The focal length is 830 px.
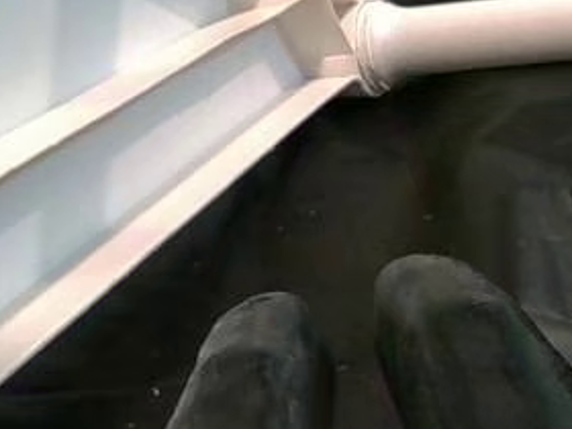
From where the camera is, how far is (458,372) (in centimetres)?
7.1

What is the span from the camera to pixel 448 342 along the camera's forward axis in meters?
0.075

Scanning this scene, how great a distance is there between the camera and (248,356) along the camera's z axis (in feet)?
0.254

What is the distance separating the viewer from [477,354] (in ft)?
0.237

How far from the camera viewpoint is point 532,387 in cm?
6.8

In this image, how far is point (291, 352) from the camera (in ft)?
0.260
